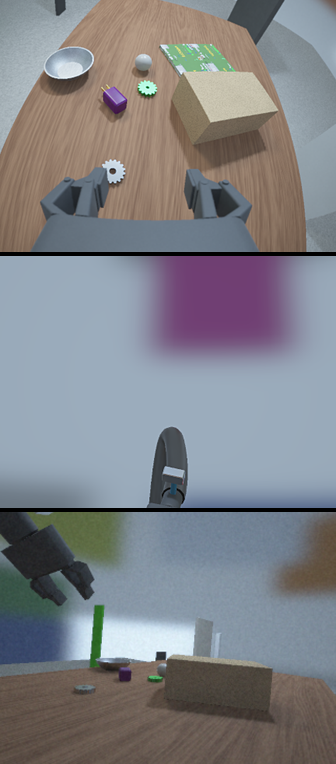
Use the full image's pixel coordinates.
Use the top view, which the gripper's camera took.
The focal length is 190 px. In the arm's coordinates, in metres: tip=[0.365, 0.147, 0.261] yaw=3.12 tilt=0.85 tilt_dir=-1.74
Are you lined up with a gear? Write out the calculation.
Gear: pixel (117, 169)
Where the gripper would land if lowered vertically: (127, 210)
Gap right in the picture: about -0.022 m
Gap up in the picture: about 0.069 m
Picture right, in the arm's axes = (cos(yaw), sin(yaw)) = (cos(3.12), sin(3.12)) = (-1.000, 0.022)
Picture up, in the arm's axes = (-sin(yaw), cos(yaw)) = (-0.022, -1.000)
Move = gap right * picture right + gap up * picture up = -0.022 * (-1.000, 0.022) + 0.069 * (-0.022, -1.000) = (0.020, -0.069) m
Target = tip + move = (0.365, 0.147) + (0.020, -0.069) = (0.385, 0.078) m
Length of the move = sqrt(0.020^2 + (-0.069)^2) = 0.072 m
Lined up (within 0.02 m)? 0.072 >= 0.02, so no
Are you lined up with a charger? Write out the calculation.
Charger: pixel (114, 99)
Where the gripper would land if lowered vertically: (127, 210)
Gap right in the picture: about -0.040 m
Gap up in the picture: about 0.202 m
Picture right, in the arm's axes = (cos(yaw), sin(yaw)) = (cos(3.12), sin(3.12)) = (-1.000, 0.022)
Picture up, in the arm's axes = (-sin(yaw), cos(yaw)) = (-0.022, -1.000)
Move = gap right * picture right + gap up * picture up = -0.040 * (-1.000, 0.022) + 0.202 * (-0.022, -1.000) = (0.036, -0.203) m
Target = tip + move = (0.365, 0.147) + (0.036, -0.203) = (0.401, -0.056) m
Length of the move = sqrt(0.036^2 + (-0.203)^2) = 0.206 m
Lined up (within 0.02 m)? 0.206 >= 0.02, so no
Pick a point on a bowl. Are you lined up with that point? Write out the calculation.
Bowl: pixel (69, 63)
Where the gripper would land if lowered vertically: (127, 210)
Gap right in the picture: about -0.175 m
Gap up in the picture: about 0.335 m
Picture right, in the arm's axes = (cos(yaw), sin(yaw)) = (cos(3.12), sin(3.12)) = (-1.000, 0.022)
Picture up, in the arm's axes = (-sin(yaw), cos(yaw)) = (-0.022, -1.000)
Move = gap right * picture right + gap up * picture up = -0.175 * (-1.000, 0.022) + 0.335 * (-0.022, -1.000) = (0.168, -0.339) m
Target = tip + move = (0.365, 0.147) + (0.168, -0.339) = (0.533, -0.192) m
Length of the move = sqrt(0.168^2 + (-0.339)^2) = 0.378 m
Lined up (within 0.02 m)? 0.378 >= 0.02, so no
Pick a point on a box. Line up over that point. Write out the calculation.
Box: pixel (221, 104)
Where the gripper would land if lowered vertically: (127, 210)
Gap right in the picture: about 0.155 m
Gap up in the picture: about 0.179 m
Picture right, in the arm's axes = (cos(yaw), sin(yaw)) = (cos(3.12), sin(3.12)) = (-1.000, 0.022)
Picture up, in the arm's axes = (-sin(yaw), cos(yaw)) = (-0.022, -1.000)
Move = gap right * picture right + gap up * picture up = 0.155 * (-1.000, 0.022) + 0.179 * (-0.022, -1.000) = (-0.159, -0.176) m
Target = tip + move = (0.365, 0.147) + (-0.159, -0.176) = (0.206, -0.029) m
Length of the move = sqrt((-0.159)^2 + (-0.176)^2) = 0.237 m
Lined up to begin with (within 0.02 m)? 0.237 >= 0.02, so no
